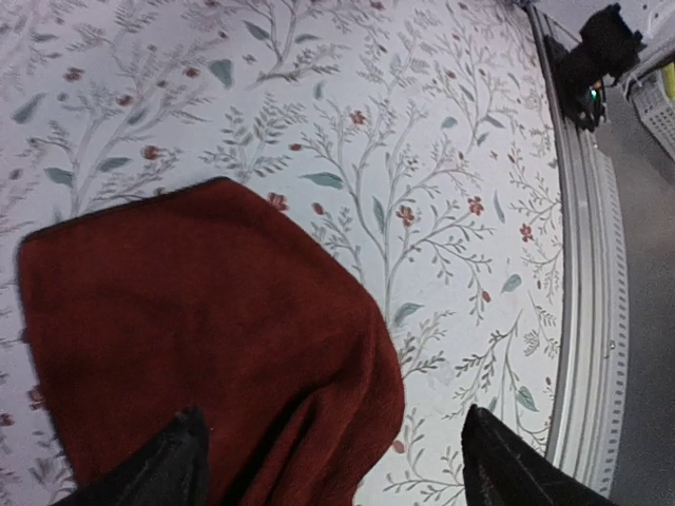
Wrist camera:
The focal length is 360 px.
- please estimate depth for the maroon towel located at <190, 316>
- 193 mm
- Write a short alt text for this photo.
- A dark red cloth lies on a white surface with a floral pattern, with dark gripper tips at the bottom edge.
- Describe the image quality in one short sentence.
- The image is somewhat dim and soft, with blurring toward the left side.
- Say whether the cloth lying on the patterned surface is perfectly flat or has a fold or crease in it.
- Has a fold or crease
